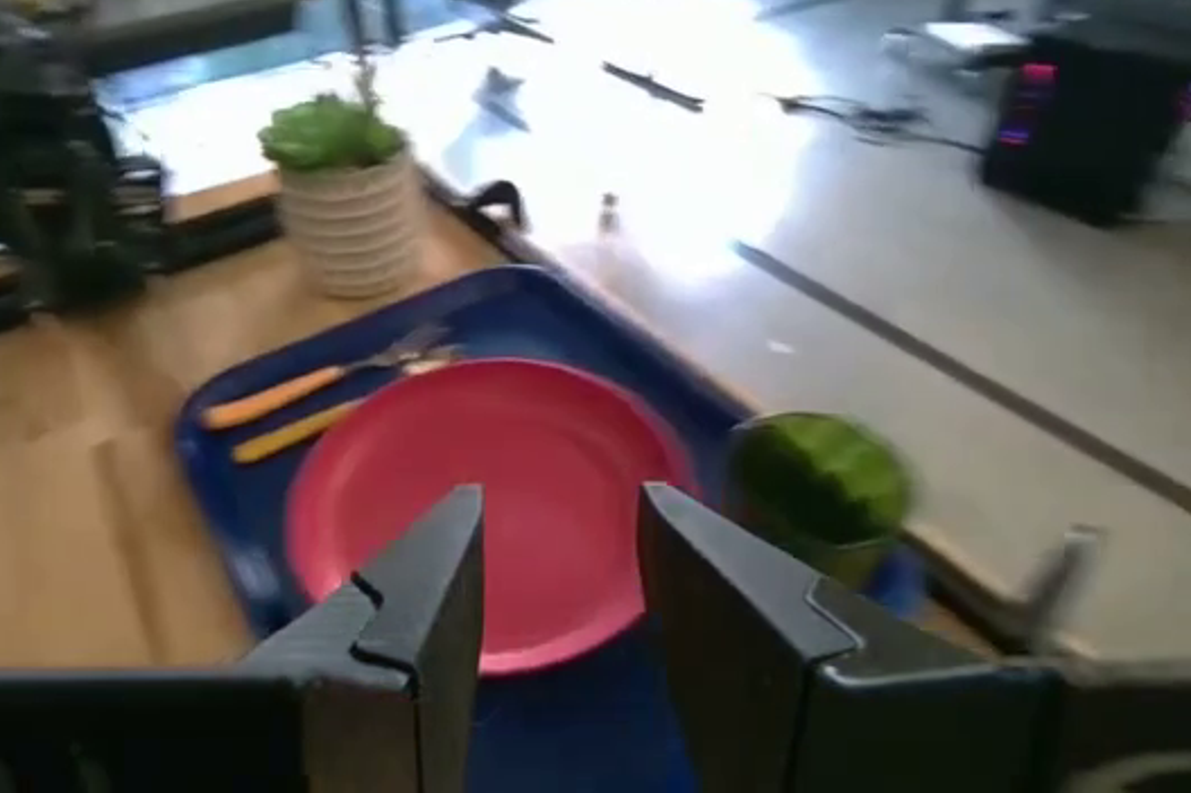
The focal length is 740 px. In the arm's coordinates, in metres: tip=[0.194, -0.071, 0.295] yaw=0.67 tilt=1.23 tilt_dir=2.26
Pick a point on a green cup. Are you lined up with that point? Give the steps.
Green cup: pixel (819, 484)
Where the gripper would land if it went straight down: below the picture
Error right in the picture ≈ 0.149 m
Error up in the picture ≈ 0.199 m
Picture right, in the arm's axes = (cos(yaw), sin(yaw)) = (cos(0.67), sin(0.67)) = (0.784, 0.621)
Picture up, in the arm's axes = (-sin(yaw), cos(yaw)) = (-0.621, 0.784)
Move = error right × picture right + error up × picture up = 0.149 × (0.784, 0.621) + 0.199 × (-0.621, 0.784) = (-0.007, 0.249) m
New position = tip + move = (0.194, -0.071) + (-0.007, 0.249) = (0.187, 0.178) m
Length of the move = √((-0.007)² + 0.249²) = 0.249 m
Lined up (within 0.02 m)? 0.249 ≥ 0.02, so no
